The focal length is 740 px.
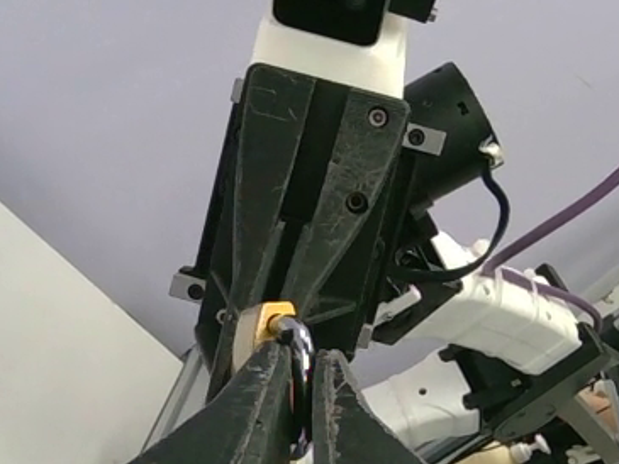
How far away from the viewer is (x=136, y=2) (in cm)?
78.1

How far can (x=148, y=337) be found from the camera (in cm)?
86.4

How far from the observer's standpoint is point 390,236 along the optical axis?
0.931ft

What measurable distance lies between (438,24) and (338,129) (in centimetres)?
56.6

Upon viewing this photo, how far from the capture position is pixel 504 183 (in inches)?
33.35

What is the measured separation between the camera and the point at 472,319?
18.18 inches

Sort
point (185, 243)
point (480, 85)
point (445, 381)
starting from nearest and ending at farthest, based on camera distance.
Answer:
1. point (445, 381)
2. point (480, 85)
3. point (185, 243)

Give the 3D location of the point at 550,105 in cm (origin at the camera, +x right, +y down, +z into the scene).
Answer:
(26.6, -13.8, 80.9)

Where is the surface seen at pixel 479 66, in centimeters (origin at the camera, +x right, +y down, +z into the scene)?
(18.4, -17.8, 80.0)

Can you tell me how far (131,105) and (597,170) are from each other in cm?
52.9

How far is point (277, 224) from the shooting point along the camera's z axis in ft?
0.81

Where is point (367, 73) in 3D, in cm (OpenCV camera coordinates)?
(2.1, -5.8, 27.4)

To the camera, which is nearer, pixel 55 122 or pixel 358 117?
pixel 358 117

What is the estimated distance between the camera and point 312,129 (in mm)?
262

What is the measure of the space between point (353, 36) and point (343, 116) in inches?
1.45

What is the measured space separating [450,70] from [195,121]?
509 millimetres

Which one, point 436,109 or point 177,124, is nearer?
point 436,109

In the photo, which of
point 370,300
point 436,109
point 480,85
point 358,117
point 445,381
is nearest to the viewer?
point 358,117

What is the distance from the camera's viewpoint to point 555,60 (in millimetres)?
790

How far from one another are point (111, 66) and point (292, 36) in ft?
1.89

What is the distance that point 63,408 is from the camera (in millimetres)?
696

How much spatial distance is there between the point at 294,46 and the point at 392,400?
0.40m

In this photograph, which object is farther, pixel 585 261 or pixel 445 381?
pixel 585 261
